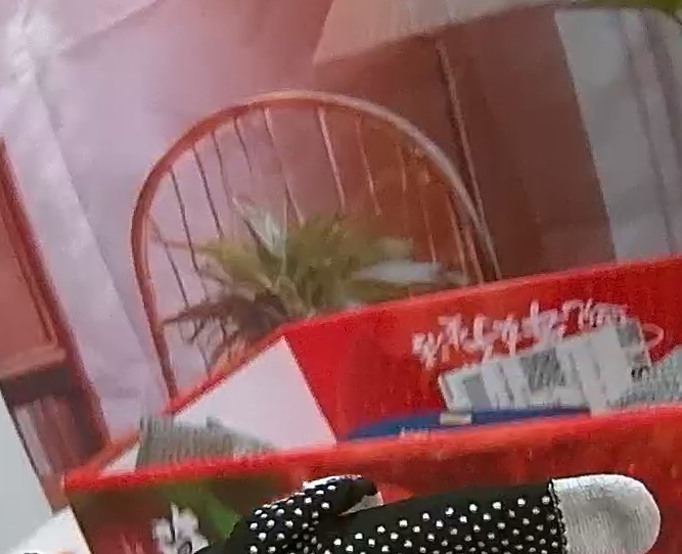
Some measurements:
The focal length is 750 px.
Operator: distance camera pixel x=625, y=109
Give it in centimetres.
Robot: about 64.4 centimetres
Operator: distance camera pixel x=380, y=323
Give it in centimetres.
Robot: about 49.8 centimetres
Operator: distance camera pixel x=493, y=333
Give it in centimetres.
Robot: about 46.7 centimetres
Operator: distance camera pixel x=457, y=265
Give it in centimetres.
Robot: about 74.8 centimetres
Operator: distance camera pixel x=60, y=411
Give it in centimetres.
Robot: about 104.9 centimetres
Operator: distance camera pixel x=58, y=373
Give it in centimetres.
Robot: about 103.0 centimetres
